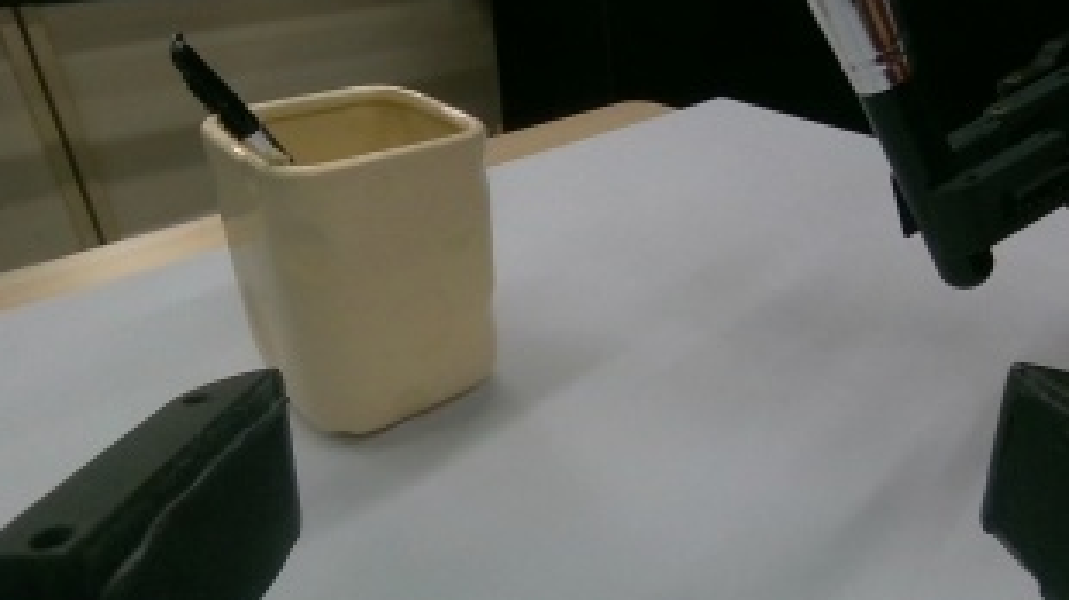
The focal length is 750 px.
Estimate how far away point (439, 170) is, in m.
0.247
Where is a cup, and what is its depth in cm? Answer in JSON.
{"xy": [360, 243], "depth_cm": 23.9}
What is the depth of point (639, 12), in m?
1.353
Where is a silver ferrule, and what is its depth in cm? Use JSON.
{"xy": [863, 50], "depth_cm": 19.4}
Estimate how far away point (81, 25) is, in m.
1.216
